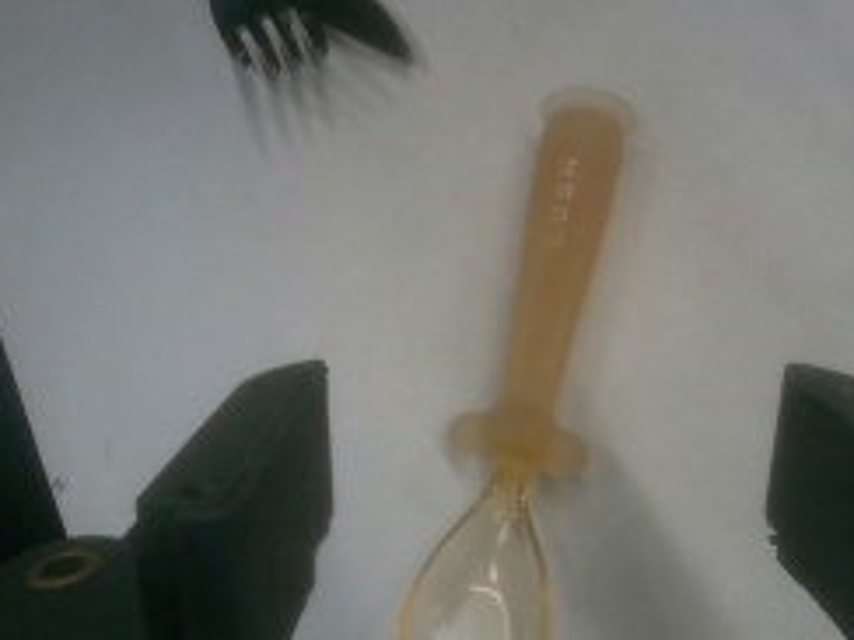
Estimate depth: the fork. Roughly is fine. Write numbers in words.
Eight inches
